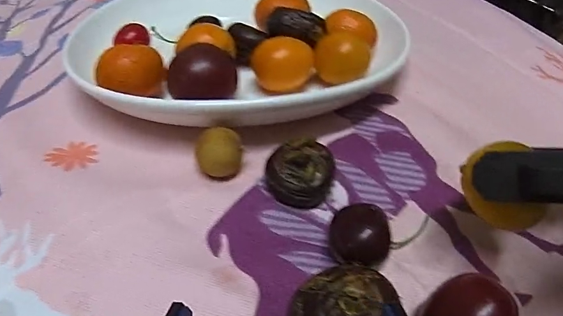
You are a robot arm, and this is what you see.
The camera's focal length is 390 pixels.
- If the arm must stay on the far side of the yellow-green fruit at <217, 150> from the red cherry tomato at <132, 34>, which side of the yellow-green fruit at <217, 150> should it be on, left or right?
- right
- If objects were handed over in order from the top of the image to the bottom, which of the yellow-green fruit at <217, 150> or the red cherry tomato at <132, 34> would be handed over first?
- the red cherry tomato
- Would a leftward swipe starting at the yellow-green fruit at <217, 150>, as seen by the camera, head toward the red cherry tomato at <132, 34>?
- yes
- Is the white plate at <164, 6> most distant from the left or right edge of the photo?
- right
